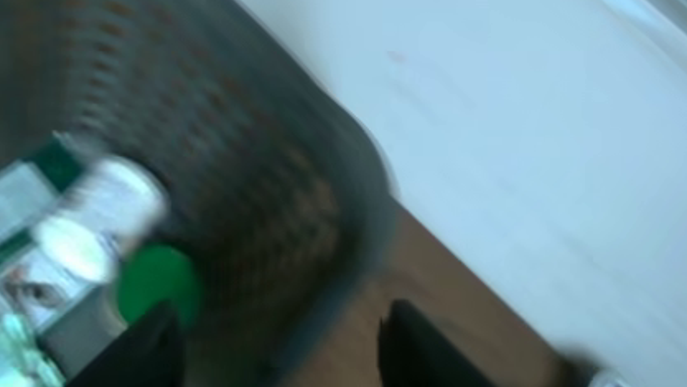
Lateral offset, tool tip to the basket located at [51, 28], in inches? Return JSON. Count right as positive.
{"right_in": -7}
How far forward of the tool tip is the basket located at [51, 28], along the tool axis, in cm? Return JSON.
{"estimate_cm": 32}
